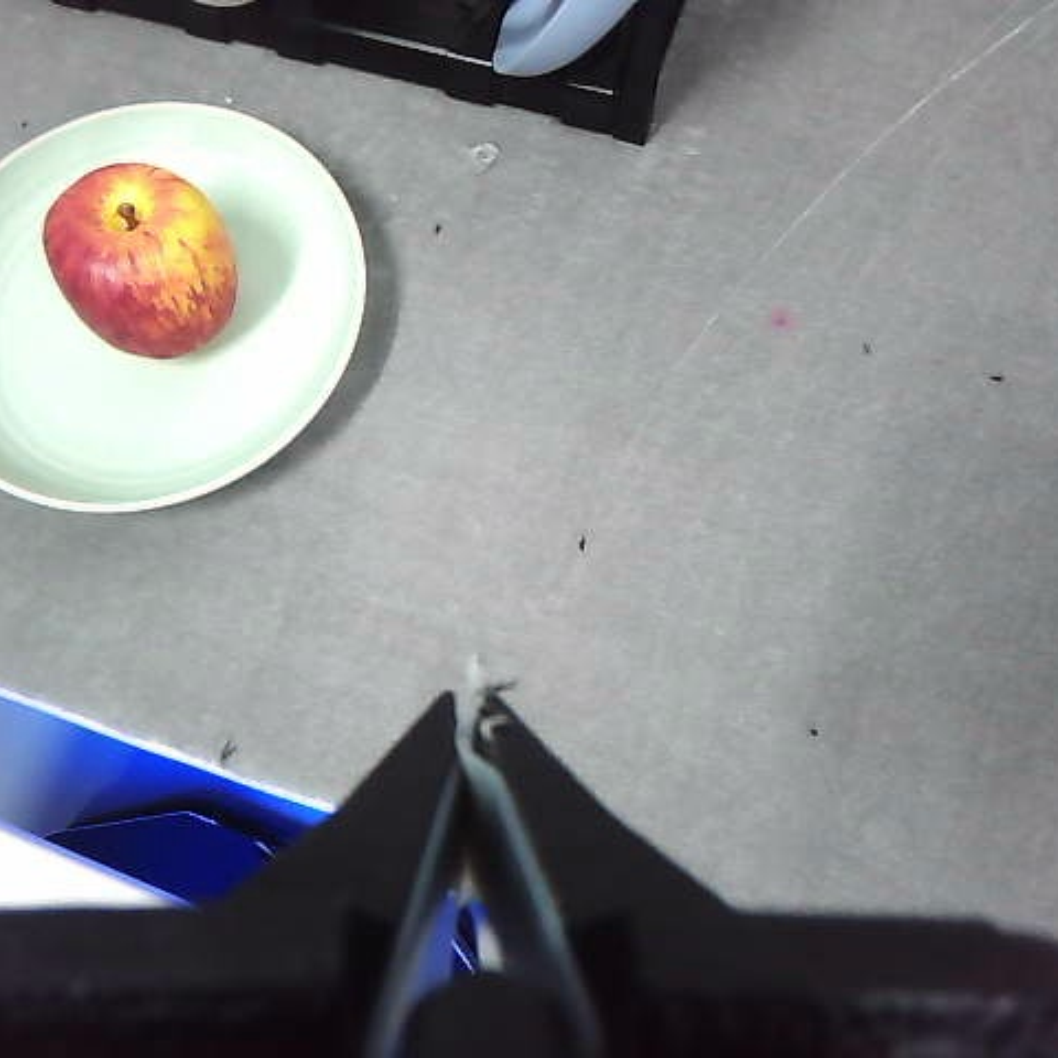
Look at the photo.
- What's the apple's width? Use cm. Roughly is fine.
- 7cm or so.
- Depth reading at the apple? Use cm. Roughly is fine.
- Roughly 38cm.
